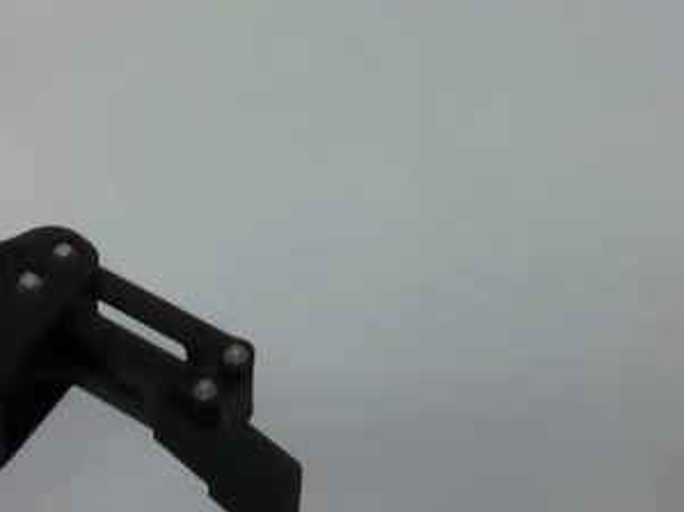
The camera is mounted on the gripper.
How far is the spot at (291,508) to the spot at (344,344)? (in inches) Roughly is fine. 10 in
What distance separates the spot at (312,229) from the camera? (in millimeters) It's roughly 544 mm from the lens.
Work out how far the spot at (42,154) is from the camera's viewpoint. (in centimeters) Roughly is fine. 57 cm or so.
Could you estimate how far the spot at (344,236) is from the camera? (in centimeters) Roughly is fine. Depth: 54 cm.
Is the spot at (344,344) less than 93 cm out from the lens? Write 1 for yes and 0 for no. 1
